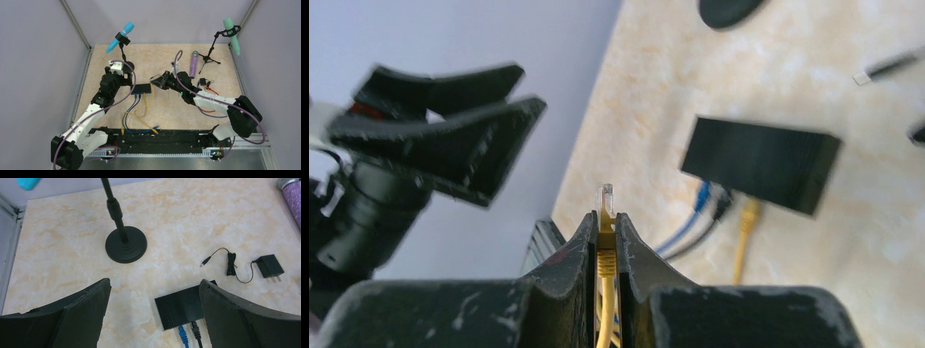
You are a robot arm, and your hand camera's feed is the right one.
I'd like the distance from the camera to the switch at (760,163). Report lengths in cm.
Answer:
27.1 cm.
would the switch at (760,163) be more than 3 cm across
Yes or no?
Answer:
Yes.
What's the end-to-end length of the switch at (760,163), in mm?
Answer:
136 mm.
